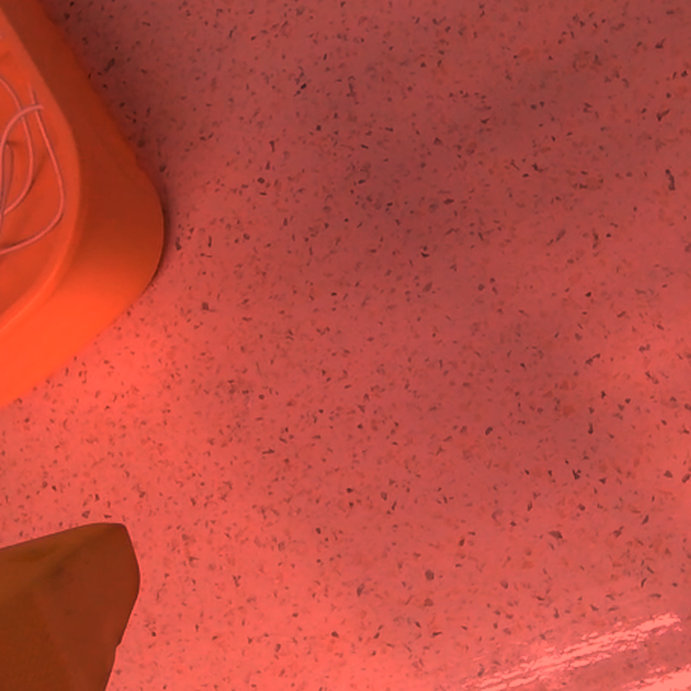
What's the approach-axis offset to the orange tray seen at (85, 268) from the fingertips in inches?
That'd be 5.0 in.

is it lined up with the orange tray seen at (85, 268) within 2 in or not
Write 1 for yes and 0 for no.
0

